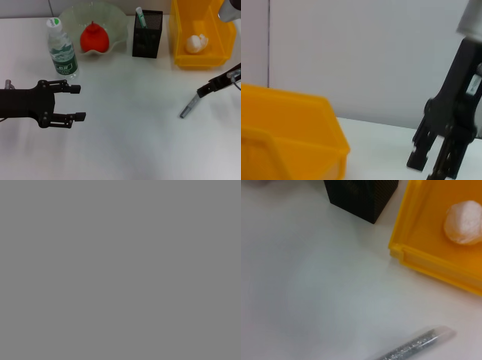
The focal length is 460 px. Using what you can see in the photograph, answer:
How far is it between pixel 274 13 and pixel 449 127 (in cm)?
52.4

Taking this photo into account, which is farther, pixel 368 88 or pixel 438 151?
pixel 368 88

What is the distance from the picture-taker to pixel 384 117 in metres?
0.899

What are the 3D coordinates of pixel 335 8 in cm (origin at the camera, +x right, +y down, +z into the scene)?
(-4.7, -14.8, 87.1)

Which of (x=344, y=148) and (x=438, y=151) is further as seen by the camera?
(x=438, y=151)

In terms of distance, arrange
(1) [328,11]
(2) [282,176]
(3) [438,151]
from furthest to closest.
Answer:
(1) [328,11] → (3) [438,151] → (2) [282,176]

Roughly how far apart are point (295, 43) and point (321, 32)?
58 mm

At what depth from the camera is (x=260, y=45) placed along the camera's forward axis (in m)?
0.890

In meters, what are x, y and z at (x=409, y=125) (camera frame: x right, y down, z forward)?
(0.091, 0.068, 0.893)

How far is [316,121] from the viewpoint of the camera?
22.22 inches

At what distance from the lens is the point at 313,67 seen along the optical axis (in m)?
0.908

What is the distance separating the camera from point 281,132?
22.80 inches

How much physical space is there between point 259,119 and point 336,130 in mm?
98

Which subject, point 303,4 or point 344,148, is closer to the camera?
point 344,148

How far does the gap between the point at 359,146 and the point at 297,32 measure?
0.279 m

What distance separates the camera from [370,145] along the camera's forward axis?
748 millimetres

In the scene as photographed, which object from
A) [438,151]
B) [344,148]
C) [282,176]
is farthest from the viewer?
[438,151]

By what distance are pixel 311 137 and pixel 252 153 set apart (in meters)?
0.127

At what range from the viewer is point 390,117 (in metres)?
0.897

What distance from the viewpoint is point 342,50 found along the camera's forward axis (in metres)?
0.887

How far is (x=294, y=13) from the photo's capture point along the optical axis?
2.926ft

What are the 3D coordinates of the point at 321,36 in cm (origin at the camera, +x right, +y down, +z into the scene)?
(-7.4, -9.9, 89.0)

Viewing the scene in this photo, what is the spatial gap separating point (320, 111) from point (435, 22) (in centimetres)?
36.4
